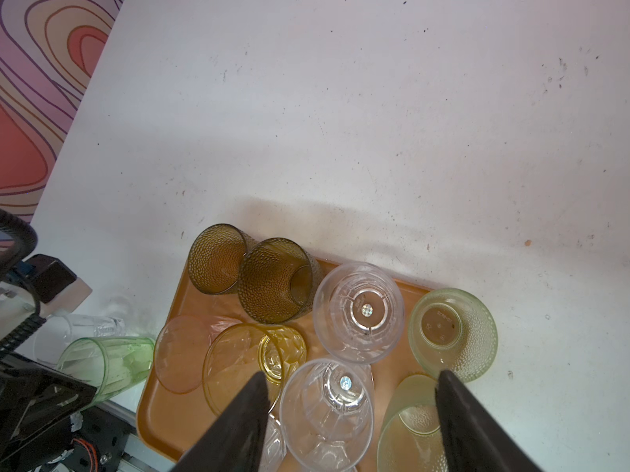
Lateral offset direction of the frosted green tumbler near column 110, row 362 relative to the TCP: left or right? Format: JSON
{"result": "left"}

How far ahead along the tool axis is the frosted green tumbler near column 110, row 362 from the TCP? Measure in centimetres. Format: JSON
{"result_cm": 15.2}

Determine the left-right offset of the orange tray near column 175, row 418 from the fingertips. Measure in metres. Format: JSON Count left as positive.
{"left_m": 0.222}

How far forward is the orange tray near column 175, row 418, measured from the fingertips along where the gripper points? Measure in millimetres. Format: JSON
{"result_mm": 148}

